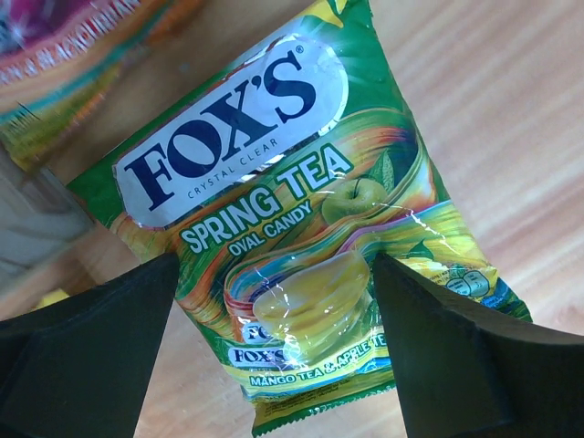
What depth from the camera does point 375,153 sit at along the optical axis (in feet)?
0.404

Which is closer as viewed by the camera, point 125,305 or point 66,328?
point 66,328

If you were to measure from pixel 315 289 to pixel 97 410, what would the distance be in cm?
7.9

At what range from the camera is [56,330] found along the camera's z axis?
73mm

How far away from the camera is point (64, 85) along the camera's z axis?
0.120 m

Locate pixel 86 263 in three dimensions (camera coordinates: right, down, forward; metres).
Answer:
(-0.098, 0.022, 0.170)

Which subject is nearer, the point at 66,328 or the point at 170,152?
the point at 66,328

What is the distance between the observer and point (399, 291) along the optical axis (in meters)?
0.117

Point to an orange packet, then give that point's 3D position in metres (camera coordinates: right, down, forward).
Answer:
(64,64), at (-0.075, -0.051, 0.117)

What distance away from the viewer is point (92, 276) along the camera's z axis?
0.172m

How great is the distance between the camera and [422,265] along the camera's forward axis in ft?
0.447

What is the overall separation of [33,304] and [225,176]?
0.133 meters

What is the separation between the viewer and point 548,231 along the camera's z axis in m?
0.160

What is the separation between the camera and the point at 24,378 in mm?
64

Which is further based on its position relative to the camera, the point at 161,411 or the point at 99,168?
the point at 161,411

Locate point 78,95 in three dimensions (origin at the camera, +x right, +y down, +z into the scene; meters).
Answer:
(-0.074, -0.043, 0.123)

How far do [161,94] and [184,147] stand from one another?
3.6 cm

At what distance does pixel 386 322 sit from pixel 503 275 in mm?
76
